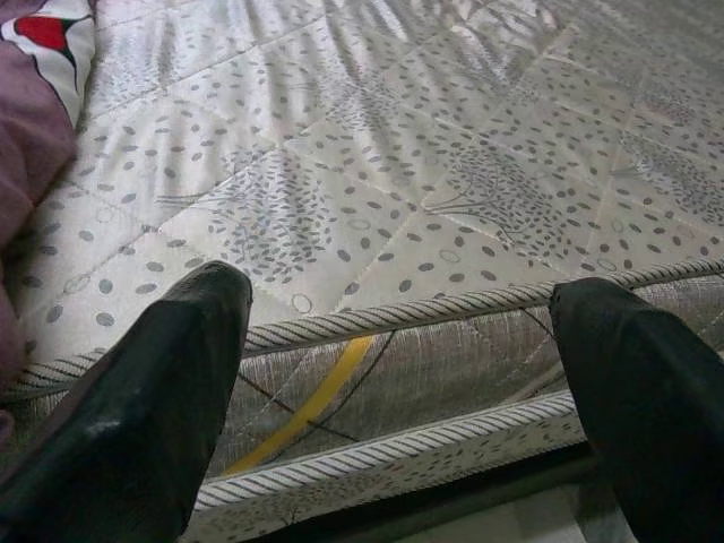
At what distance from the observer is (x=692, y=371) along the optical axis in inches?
2.49

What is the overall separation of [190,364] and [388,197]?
225 mm

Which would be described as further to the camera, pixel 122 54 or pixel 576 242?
pixel 122 54

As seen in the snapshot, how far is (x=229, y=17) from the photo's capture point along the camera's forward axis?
41.2 cm

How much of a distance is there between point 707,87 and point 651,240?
0.319 metres

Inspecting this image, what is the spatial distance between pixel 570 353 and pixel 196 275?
77 mm

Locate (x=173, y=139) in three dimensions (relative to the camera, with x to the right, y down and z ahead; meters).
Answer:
(-0.116, -0.079, 0.285)

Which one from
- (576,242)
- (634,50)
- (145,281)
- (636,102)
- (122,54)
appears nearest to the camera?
(145,281)

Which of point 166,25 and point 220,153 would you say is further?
point 166,25

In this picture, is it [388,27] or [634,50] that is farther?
[634,50]

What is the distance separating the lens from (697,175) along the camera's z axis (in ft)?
1.177

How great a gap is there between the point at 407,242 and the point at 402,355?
0.067 metres

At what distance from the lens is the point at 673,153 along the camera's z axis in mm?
378

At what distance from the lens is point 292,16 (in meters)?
0.436

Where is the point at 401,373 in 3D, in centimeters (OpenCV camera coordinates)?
(2.0, 5.2, 22.3)

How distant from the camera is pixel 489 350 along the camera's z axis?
9.33 inches

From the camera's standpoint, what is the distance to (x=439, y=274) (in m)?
0.245

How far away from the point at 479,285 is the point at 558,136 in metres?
0.191

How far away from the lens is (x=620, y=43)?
0.537 meters

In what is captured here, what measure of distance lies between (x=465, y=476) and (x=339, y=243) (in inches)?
9.00

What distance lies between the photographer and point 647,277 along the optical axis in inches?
10.50

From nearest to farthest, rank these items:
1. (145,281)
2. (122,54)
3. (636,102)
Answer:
(145,281)
(122,54)
(636,102)

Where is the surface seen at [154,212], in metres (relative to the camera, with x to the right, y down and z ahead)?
(-0.108, -0.029, 0.242)
